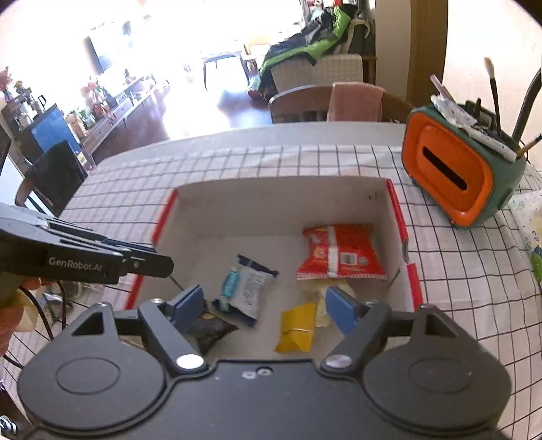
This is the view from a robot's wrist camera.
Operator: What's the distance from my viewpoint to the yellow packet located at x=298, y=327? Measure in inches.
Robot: ~9.9 inches
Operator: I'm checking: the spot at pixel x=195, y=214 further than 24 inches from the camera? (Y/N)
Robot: N
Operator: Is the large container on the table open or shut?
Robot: The container is open at the top.
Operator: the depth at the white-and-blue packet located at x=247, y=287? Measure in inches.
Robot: ~12.1 inches
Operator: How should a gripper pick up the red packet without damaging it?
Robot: Pinch it gently by an edge and lift slowly so that the packaging doesn't tear.
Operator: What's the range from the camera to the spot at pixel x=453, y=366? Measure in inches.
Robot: ~1.8 inches
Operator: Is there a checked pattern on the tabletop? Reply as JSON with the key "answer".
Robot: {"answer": "yes"}
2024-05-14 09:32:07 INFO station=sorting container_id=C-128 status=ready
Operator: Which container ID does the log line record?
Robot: C-128
